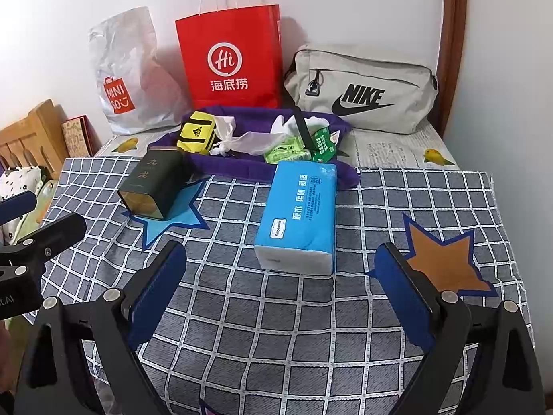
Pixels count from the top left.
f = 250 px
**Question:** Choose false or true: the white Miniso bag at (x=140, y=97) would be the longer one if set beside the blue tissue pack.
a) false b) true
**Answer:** b) true

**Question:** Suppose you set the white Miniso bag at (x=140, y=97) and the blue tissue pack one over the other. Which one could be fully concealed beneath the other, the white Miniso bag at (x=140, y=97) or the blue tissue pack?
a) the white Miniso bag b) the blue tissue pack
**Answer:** b) the blue tissue pack

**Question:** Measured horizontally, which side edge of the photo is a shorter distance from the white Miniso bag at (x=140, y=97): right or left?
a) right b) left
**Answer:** b) left

